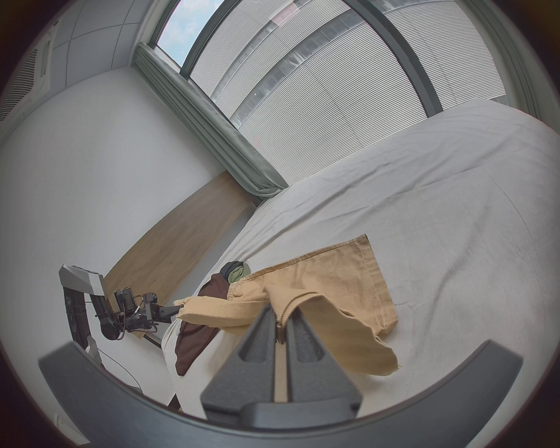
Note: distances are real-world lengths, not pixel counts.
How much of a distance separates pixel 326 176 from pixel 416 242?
0.734 meters

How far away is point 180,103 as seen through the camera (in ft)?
3.288

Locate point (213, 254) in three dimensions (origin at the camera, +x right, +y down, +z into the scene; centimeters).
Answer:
(-49.5, 22.1, 105.8)

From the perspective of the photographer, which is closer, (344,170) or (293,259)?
(293,259)

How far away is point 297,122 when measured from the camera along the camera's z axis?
1.001 metres

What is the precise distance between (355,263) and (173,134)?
167.5 cm

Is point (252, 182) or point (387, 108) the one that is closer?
point (387, 108)

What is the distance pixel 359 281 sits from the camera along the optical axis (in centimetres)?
26.2

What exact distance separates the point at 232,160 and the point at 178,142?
55.7 centimetres

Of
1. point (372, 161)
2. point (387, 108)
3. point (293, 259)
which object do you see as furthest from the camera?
point (387, 108)

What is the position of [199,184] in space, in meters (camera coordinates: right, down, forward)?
(-0.684, -0.340, 1.168)

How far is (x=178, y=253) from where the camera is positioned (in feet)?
2.907

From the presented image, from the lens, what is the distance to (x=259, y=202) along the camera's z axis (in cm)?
150.9

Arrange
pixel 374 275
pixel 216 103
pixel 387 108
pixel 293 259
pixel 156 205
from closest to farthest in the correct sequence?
pixel 374 275
pixel 293 259
pixel 387 108
pixel 156 205
pixel 216 103

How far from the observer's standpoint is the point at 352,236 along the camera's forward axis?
0.376 meters

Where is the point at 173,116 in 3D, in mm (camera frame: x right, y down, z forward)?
(-1079, -1099, 1122)

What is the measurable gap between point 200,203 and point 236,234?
0.381 metres

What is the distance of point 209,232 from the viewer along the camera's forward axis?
1083mm

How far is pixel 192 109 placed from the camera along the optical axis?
103.1 centimetres

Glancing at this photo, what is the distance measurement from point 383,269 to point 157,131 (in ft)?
5.760

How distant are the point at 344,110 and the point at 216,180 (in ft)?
3.796

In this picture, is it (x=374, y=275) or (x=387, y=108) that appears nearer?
(x=374, y=275)

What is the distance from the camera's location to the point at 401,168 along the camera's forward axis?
0.426 meters
